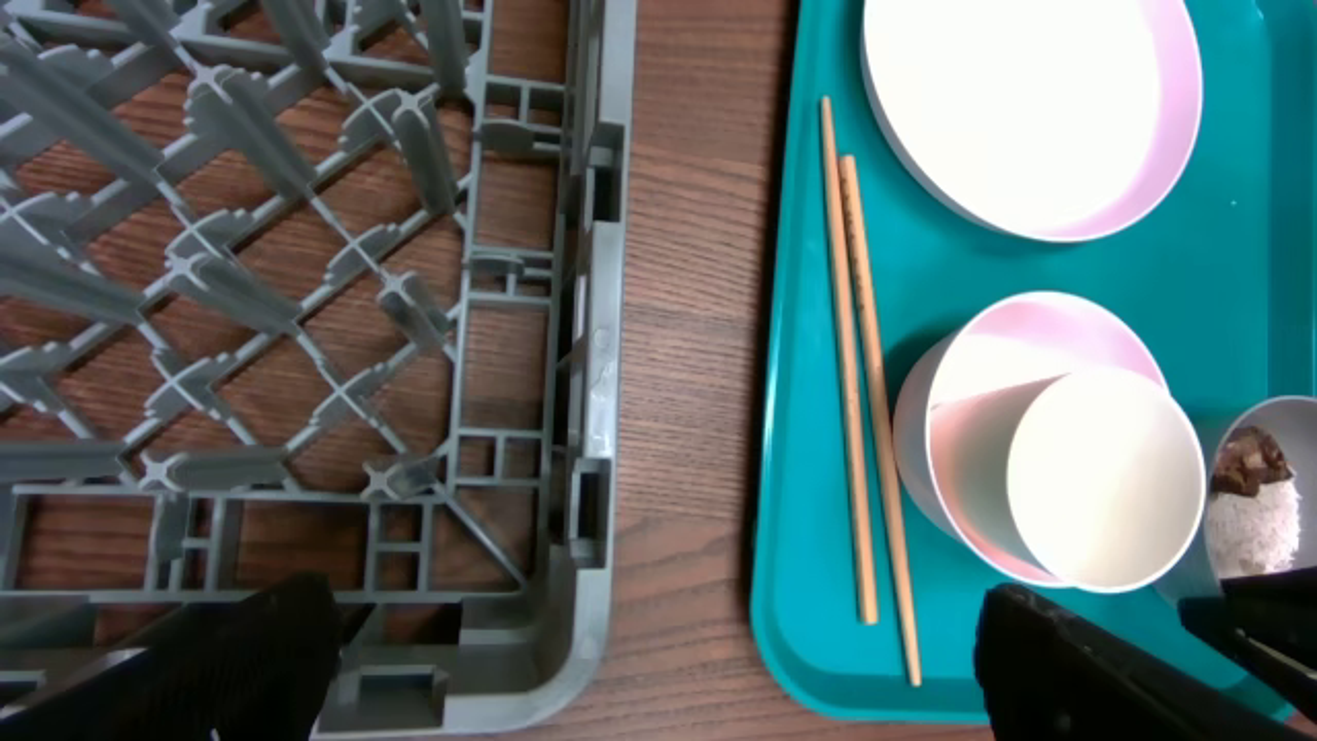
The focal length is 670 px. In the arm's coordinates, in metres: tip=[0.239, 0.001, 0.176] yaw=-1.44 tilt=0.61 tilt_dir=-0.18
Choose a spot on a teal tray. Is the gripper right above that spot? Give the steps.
Teal tray: pixel (1204, 276)
Going straight down, the gripper lands at: (586, 532)
Offset right in the picture ≈ 0.338 m
Offset up in the picture ≈ 0.118 m
Picture right, in the arm's axes = (cos(yaw), sin(yaw)) = (cos(-1.44), sin(-1.44)) = (0.130, -0.991)
Picture up, in the arm's axes = (-sin(yaw), cos(yaw)) = (0.991, 0.130)
Move = offset right * picture right + offset up * picture up = 0.338 * (0.130, -0.991) + 0.118 * (0.991, 0.130) = (0.161, -0.320) m
Goal = tip + move = (0.239, 0.001) + (0.161, -0.320) = (0.400, -0.319) m
Length of the move = sqrt(0.161^2 + (-0.320)^2) = 0.358 m
Lined up (within 0.02 m)? 0.358 >= 0.02, so no
